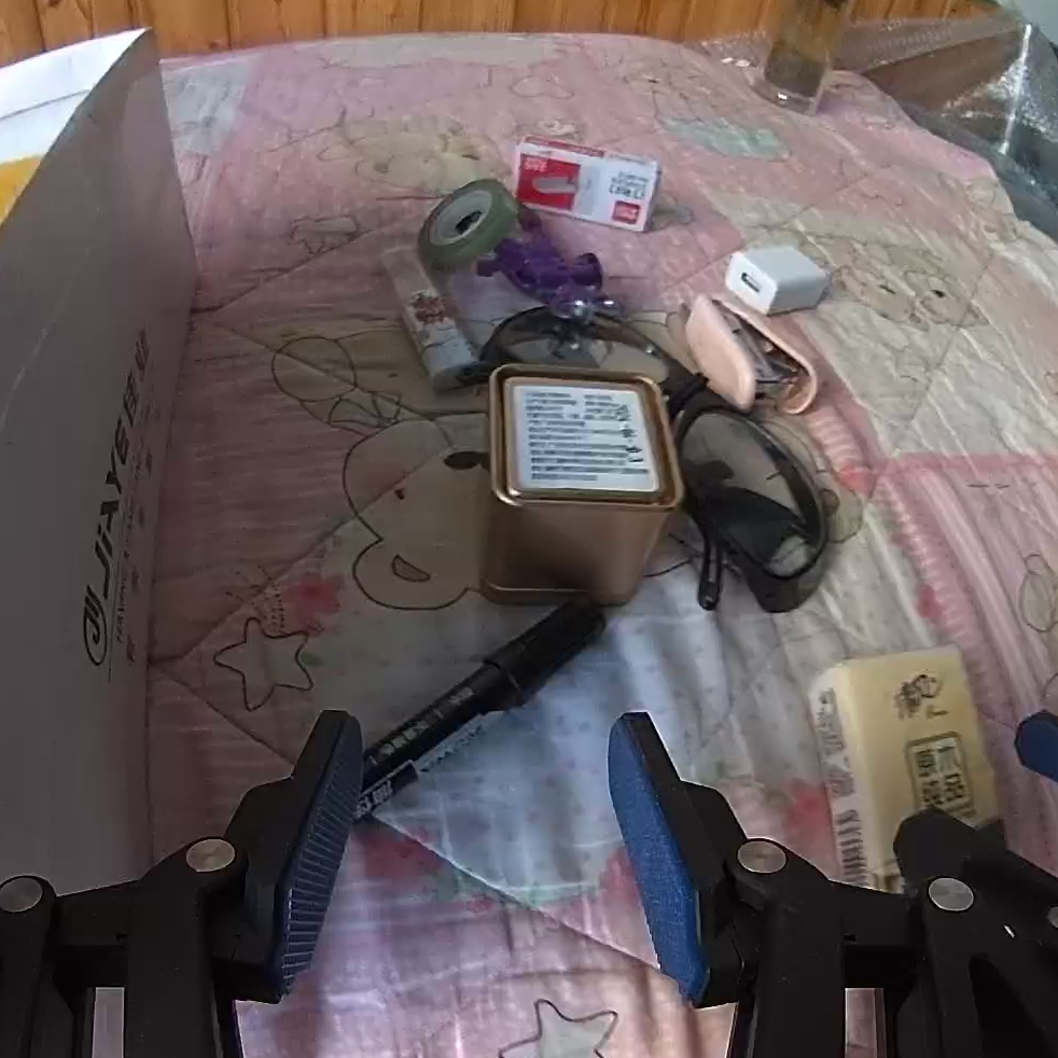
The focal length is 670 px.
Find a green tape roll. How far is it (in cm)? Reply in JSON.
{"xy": [478, 213], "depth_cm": 26.3}
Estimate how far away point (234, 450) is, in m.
0.212
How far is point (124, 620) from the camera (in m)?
0.157
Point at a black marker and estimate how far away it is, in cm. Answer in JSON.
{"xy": [520, 666], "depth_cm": 17.0}
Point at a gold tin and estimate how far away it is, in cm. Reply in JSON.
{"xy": [581, 446], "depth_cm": 16.1}
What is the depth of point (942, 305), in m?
0.312
